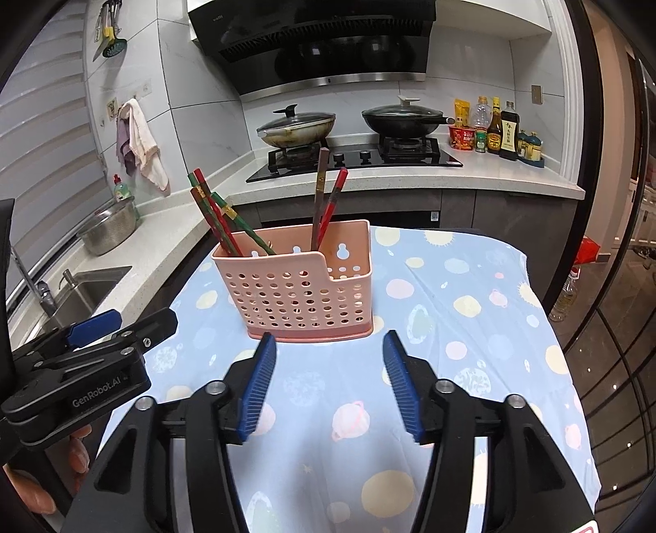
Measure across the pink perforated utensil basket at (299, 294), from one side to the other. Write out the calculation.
Real span: about 15.7 cm
Edges: (289, 226), (299, 342)
Span in the image = sqrt((299 - 289)^2 + (342 - 226)^2) = 116 px
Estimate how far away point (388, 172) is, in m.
0.700
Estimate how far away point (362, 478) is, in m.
0.194
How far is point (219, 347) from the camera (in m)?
0.350
